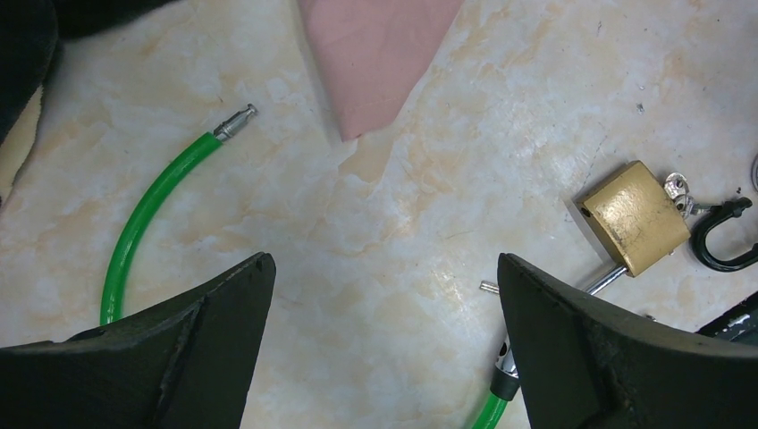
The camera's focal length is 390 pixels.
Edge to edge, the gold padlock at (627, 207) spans 0.05 meters.
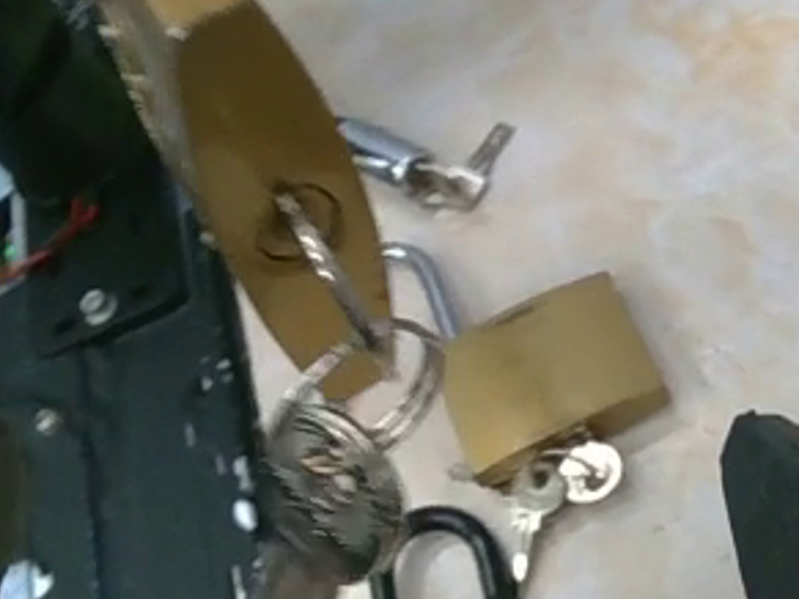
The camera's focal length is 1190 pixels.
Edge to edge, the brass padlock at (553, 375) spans 0.06 meters.
